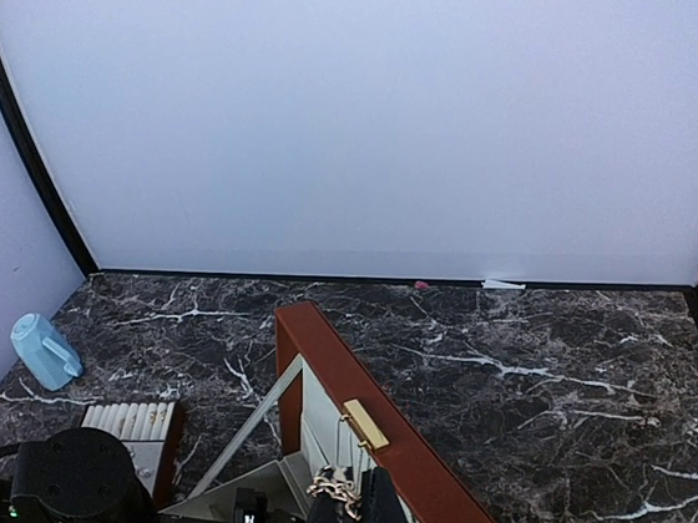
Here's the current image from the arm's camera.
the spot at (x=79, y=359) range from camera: 23.4 in.
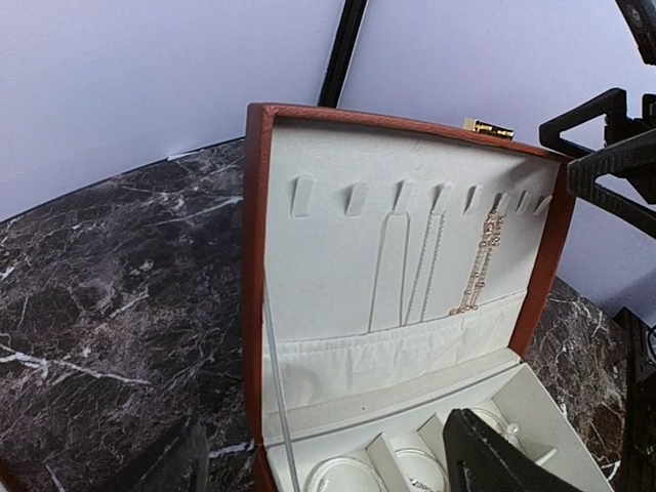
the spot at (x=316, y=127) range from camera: 5.2 in.
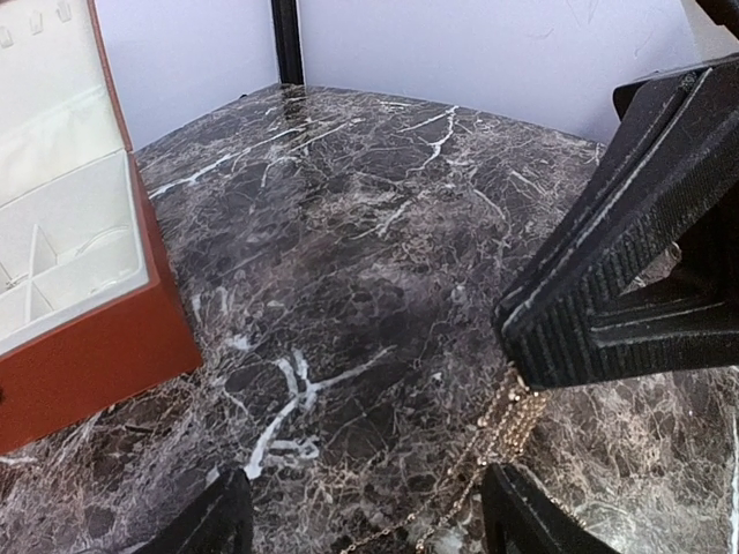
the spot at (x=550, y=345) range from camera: 2.6 in.
